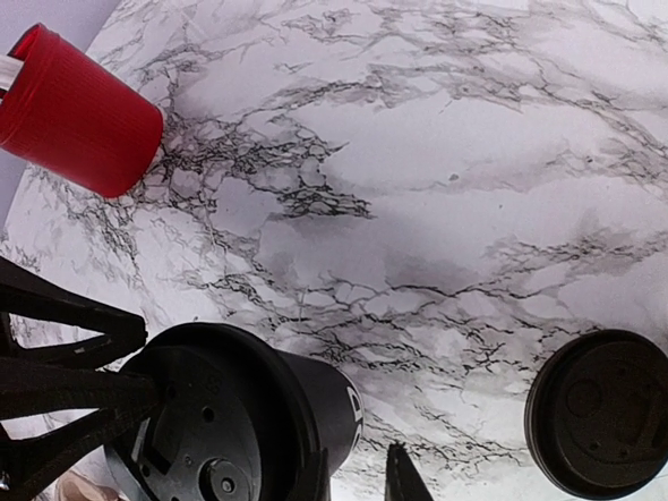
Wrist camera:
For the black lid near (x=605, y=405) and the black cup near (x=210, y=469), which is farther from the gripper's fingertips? The black lid.
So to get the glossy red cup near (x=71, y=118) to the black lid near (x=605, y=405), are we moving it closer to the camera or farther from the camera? Closer.
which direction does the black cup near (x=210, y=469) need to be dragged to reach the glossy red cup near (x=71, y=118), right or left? Left.
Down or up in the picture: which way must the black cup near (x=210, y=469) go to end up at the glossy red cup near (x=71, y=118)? Up.
